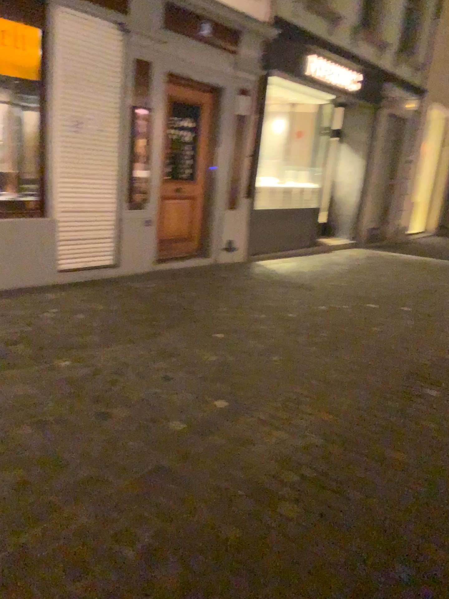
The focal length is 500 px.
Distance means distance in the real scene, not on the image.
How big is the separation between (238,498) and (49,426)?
1088 millimetres

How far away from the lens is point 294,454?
2590mm

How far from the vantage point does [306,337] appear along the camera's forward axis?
14.7 ft

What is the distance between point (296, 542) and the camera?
1.94m

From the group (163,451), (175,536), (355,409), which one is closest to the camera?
(175,536)

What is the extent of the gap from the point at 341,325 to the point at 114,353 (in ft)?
7.80

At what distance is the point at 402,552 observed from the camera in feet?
6.38

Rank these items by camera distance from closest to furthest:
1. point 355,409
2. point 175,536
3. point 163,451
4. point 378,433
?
1. point 175,536
2. point 163,451
3. point 378,433
4. point 355,409

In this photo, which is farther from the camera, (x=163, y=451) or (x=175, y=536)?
(x=163, y=451)

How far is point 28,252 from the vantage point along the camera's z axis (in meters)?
4.78

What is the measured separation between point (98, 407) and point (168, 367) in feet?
2.48

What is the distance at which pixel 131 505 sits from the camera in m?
2.08

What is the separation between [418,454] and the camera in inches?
106

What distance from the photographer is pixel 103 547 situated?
1.83 metres

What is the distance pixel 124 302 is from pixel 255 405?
6.99ft

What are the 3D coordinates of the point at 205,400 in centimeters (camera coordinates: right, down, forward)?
(-11, 67, 312)

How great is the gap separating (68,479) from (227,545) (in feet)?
2.58

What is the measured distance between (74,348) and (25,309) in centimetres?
93

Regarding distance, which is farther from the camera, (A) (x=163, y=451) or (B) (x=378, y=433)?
(B) (x=378, y=433)

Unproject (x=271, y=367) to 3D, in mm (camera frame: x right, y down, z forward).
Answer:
(357, 558, 3732)

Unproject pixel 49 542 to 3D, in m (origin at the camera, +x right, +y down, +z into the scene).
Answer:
(-0.65, 0.92, 1.84)

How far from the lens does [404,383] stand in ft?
12.0
